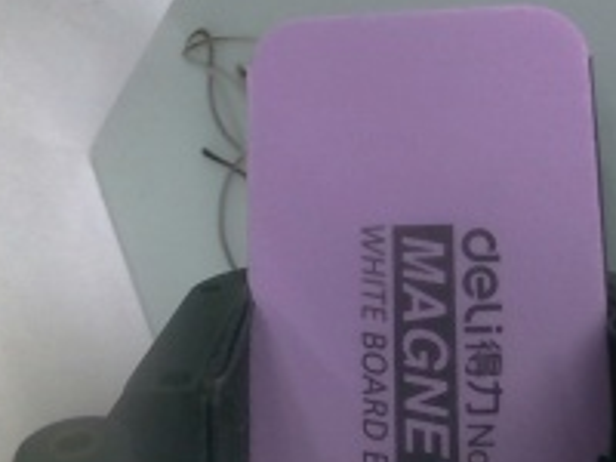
Question: Give the depth of point (269, 4) relative to the camera.
Answer: 18.3 cm

Question: Could you tell me how far apart the scribble near (220, 109) and point (269, 4) really are?
Answer: 3.1 cm

Question: Find the depth of the scribble near (220, 109).
Answer: 19.3 cm

Question: At what distance from the camera does the eraser near (426, 328) appear?
Answer: 8.4 cm

